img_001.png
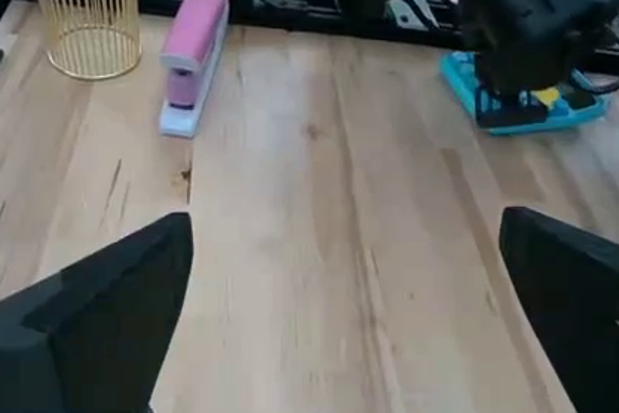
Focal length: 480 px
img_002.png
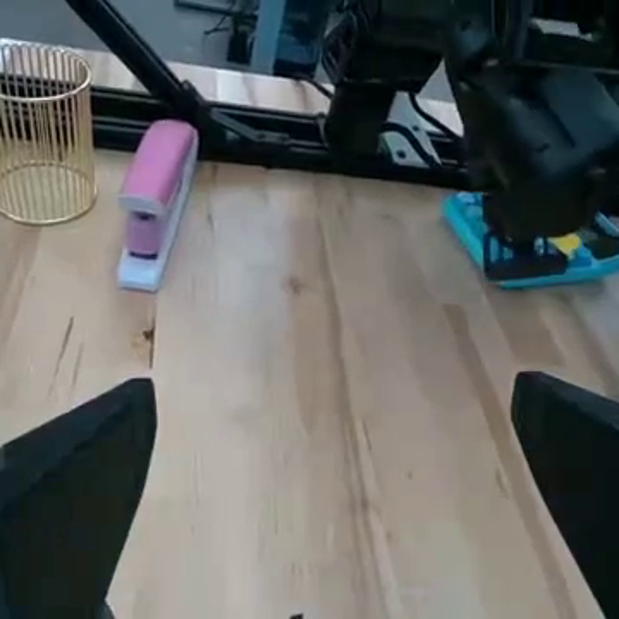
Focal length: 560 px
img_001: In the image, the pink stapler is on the left.
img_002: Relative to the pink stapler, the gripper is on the right.
